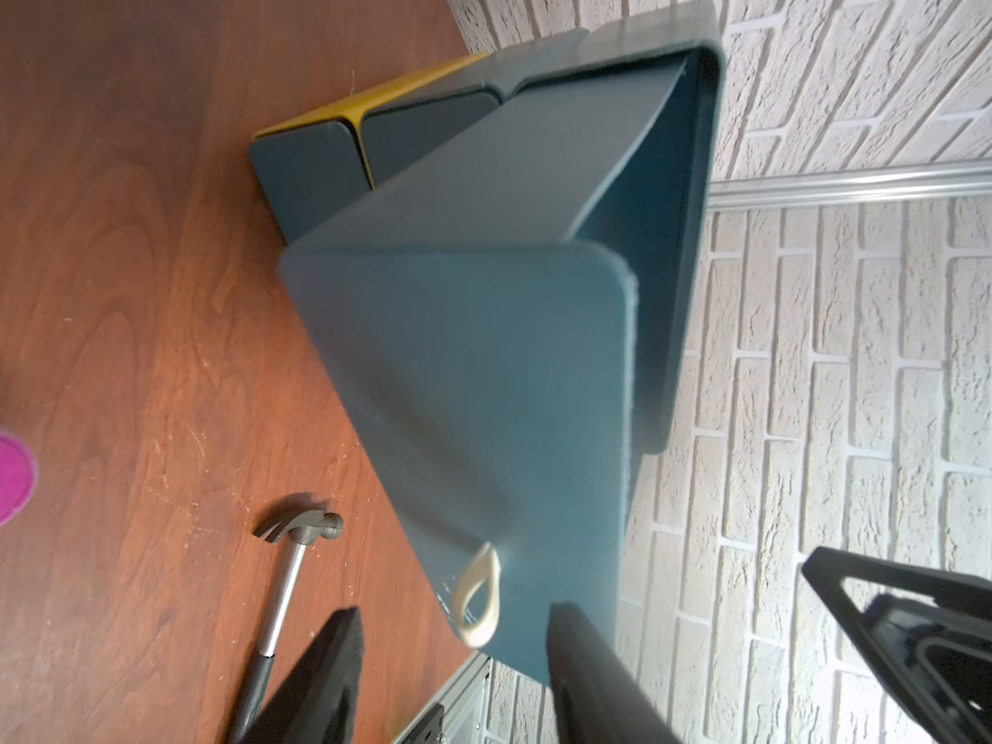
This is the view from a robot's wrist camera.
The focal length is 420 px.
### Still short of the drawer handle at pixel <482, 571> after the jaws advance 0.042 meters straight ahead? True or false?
False.

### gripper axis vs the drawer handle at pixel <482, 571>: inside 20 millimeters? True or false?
True.

